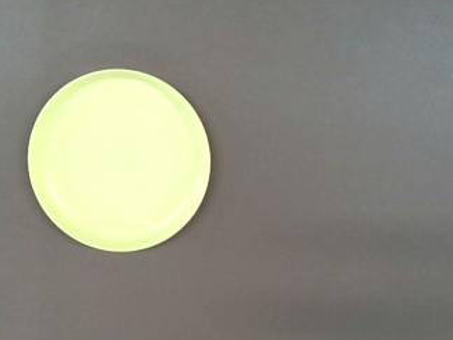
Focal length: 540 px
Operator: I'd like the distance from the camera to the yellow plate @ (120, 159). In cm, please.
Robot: 55.9cm or so.
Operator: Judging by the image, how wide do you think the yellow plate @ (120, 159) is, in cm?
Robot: Looks like 18.6cm.
